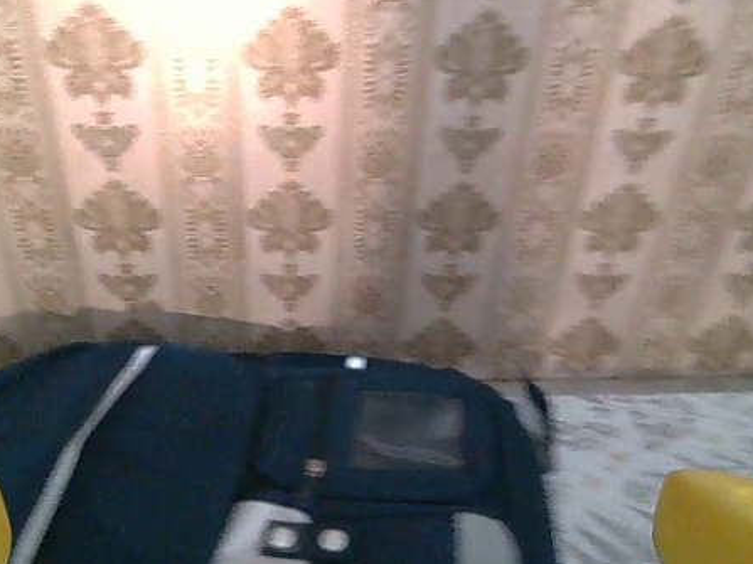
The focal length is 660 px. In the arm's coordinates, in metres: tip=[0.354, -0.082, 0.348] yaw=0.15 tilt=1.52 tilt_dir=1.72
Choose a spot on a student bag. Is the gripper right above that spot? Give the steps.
Student bag: at (197, 517)
Where the gripper would land: below the image
Offset right in the image ≈ -0.071 m
Offset up in the image ≈ 0.219 m
Image right, in the arm's axes = (cos(yaw), sin(yaw)) = (cos(0.15), sin(0.15)) = (0.989, 0.149)
Image up, in the arm's axes = (-sin(yaw), cos(yaw)) = (-0.149, 0.989)
Move = offset right × image right + offset up × image up = -0.071 × (0.989, 0.149) + 0.219 × (-0.149, 0.989) = (-0.103, 0.206) m
Goal = tip + move = (0.354, -0.082) + (-0.103, 0.206) = (0.251, 0.124) m
Distance to move = √((-0.103)² + 0.206²) = 0.230 m
Lined up (within 0.02 m)? 0.230 ≥ 0.02, so no
